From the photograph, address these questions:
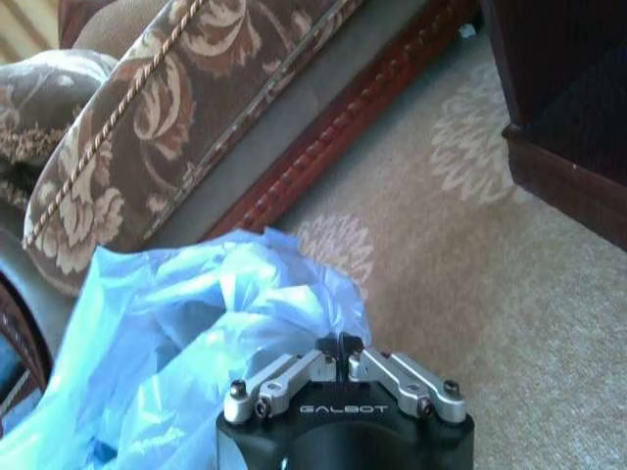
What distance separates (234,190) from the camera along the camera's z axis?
29.95 inches

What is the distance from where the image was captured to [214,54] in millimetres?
588

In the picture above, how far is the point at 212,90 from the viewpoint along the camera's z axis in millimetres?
601

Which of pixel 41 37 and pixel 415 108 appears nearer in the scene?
pixel 415 108

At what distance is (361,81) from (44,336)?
2.930 ft

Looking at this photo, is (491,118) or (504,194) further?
(491,118)

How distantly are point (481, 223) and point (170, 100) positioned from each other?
1.881 ft

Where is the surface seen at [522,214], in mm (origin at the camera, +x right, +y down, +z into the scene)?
(299, -28, 460)

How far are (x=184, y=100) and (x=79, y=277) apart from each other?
36.6 centimetres

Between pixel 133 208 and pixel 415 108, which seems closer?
pixel 133 208

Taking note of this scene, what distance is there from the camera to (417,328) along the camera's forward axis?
46.8cm

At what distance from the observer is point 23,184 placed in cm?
73.2

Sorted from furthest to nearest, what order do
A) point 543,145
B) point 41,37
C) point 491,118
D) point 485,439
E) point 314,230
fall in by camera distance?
point 41,37 → point 314,230 → point 491,118 → point 543,145 → point 485,439

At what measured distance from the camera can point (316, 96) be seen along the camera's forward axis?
0.727 m

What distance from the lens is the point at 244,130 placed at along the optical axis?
0.647 metres

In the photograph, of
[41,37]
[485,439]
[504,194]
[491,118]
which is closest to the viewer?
[485,439]

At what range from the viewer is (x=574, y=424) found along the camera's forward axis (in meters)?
0.302

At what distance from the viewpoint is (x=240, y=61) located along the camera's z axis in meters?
0.593

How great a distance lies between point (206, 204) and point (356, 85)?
0.408 meters

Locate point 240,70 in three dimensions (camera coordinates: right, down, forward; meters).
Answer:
(-0.143, -0.240, 0.597)

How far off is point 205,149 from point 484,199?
1.692 feet

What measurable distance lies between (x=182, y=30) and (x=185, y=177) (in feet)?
0.669

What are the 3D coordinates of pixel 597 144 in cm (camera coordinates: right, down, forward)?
(31.5, -8.1, 35.5)
